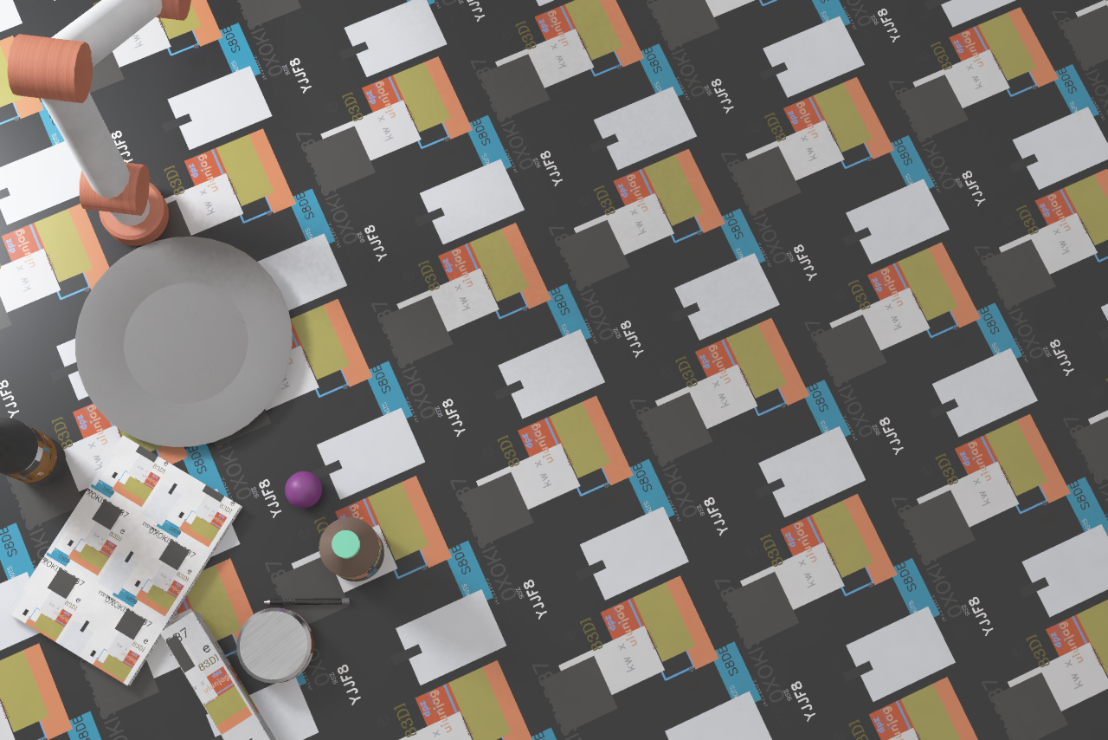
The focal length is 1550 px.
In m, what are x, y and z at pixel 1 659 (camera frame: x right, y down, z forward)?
(-0.638, 0.334, 1.789)

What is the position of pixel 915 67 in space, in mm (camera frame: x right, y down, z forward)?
(460, -385, 1973)

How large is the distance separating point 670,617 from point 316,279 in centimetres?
59.0

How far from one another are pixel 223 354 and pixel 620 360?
478mm

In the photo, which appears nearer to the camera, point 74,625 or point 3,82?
point 74,625

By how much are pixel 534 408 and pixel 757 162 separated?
1.378ft

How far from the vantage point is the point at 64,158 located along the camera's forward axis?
1.91m

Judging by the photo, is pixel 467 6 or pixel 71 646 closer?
pixel 71 646

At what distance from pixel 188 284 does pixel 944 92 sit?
3.202 feet

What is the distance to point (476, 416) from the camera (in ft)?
6.12

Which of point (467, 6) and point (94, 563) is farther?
point (467, 6)

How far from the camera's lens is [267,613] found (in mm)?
1776

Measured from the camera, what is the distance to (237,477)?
1839 millimetres

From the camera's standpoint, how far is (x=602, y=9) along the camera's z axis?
6.467 ft

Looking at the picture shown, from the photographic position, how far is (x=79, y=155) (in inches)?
65.03

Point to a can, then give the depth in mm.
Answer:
[275,645], 1769 mm

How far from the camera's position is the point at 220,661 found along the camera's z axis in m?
1.76

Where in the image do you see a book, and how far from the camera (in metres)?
(125, 561), 1.802 metres

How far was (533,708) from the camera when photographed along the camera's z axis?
1802 mm
